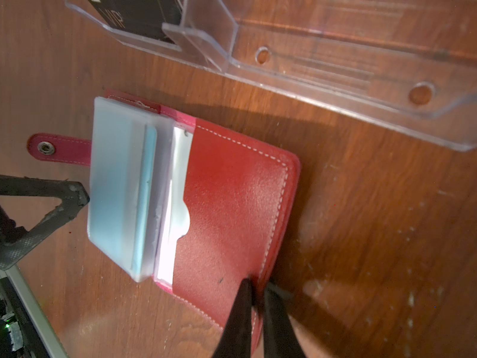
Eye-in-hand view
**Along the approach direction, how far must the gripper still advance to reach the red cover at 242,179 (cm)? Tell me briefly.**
Approximately 1.7 centimeters.

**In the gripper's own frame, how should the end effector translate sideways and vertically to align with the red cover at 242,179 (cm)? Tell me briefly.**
It's 0.5 centimeters to the left and 4.5 centimeters up.

